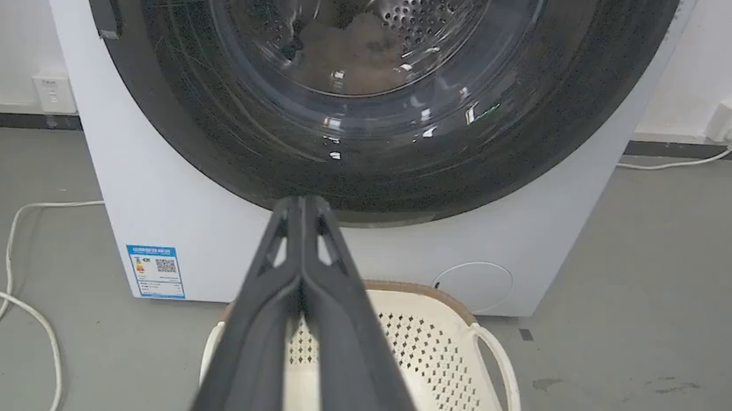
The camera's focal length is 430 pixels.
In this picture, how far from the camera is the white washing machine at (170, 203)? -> 0.518 m
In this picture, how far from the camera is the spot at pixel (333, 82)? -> 0.476 m
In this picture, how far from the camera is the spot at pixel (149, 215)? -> 0.528 m
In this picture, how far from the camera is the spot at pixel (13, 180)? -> 0.852 m
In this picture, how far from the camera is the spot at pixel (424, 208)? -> 0.491 m
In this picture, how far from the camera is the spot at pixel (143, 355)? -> 0.590 m
